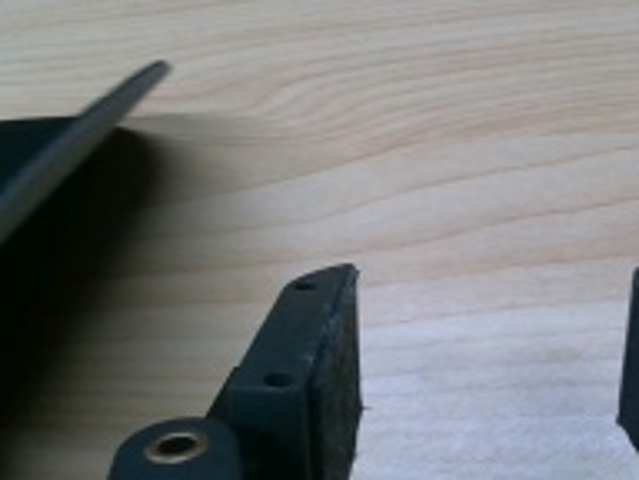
**Question:** Measure how much further back the surface at <114, 65> is relative to the surface at <324, 95>. Answer in cm. Just the number.
**Answer:** 3.8

**Question:** the depth at the surface at <14, 145> in cm? Just the number.
**Answer:** 23.4

**Question:** What's the distance to the surface at <277, 211> from the camera position in cm? Just the number.
**Answer:** 19.0

